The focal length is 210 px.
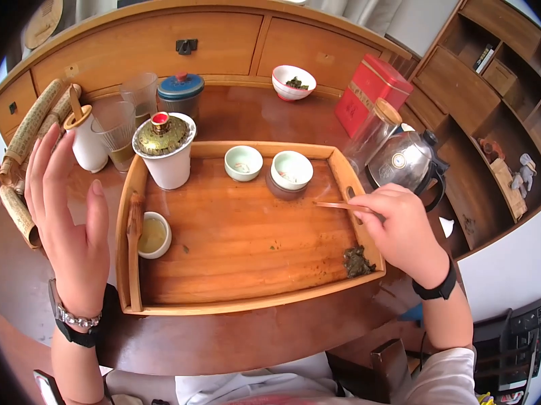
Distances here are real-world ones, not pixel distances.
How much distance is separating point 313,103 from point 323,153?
0.680 ft

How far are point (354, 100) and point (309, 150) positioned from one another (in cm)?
21.7

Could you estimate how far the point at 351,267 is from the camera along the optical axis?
27.6cm

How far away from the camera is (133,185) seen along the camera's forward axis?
0.793 feet

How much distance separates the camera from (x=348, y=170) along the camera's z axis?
0.343 m

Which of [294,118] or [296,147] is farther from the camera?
[294,118]

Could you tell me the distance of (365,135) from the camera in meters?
0.364

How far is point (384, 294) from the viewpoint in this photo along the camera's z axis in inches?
13.66

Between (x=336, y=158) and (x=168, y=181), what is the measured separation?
0.954 feet

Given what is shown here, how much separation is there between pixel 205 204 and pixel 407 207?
25.4 centimetres

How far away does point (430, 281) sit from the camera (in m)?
0.171

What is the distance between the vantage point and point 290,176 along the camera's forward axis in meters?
0.303

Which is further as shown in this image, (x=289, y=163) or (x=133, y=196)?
(x=289, y=163)

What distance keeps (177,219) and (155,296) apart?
0.109 meters

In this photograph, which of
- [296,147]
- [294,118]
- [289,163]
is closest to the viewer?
[289,163]

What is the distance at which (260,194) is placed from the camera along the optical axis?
0.314 meters

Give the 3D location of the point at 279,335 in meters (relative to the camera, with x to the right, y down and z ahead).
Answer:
(0.009, 0.168, 0.224)

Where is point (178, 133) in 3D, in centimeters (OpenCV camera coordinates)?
(-10.9, -8.2, 22.0)

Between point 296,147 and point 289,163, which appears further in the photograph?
point 296,147

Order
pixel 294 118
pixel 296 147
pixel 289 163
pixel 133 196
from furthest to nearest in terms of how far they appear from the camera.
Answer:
1. pixel 294 118
2. pixel 296 147
3. pixel 289 163
4. pixel 133 196

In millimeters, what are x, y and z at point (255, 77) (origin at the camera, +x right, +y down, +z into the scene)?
(-45, -334, 483)

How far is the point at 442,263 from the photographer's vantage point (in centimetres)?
16.5

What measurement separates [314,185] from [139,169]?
0.935 feet
